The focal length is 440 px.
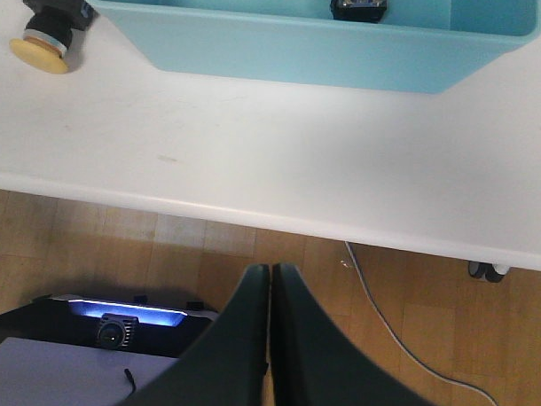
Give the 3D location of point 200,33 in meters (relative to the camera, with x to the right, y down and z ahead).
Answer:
(-0.041, -0.099, 0.253)

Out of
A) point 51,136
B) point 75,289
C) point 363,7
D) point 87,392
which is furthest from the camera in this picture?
point 75,289

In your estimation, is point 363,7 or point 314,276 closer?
point 363,7

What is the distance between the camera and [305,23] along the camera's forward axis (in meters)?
0.226

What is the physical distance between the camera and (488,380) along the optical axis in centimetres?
112.9

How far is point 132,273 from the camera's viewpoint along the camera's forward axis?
1.102 m

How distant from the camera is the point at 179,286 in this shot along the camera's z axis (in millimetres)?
1104

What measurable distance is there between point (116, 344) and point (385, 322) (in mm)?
654

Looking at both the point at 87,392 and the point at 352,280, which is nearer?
the point at 87,392

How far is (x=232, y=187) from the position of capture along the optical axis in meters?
0.326

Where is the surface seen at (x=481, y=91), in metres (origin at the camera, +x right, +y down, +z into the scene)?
(0.160, -0.084, 0.332)

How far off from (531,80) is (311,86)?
0.167 metres

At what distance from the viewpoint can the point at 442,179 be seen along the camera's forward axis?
1.070ft

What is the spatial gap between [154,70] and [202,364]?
11.95 inches

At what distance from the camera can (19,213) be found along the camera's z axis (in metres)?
1.112

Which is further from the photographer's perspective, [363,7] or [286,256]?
[286,256]

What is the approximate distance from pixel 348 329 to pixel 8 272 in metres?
0.864

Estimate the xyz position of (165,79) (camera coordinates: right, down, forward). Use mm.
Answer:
(-81, -95, 333)

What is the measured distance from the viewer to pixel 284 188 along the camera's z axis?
12.82 inches

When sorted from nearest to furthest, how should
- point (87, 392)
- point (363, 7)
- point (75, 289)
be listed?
point (363, 7), point (87, 392), point (75, 289)

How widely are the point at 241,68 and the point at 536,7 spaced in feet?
0.589

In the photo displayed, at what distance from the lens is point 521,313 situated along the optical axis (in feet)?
3.773

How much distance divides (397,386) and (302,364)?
14 millimetres
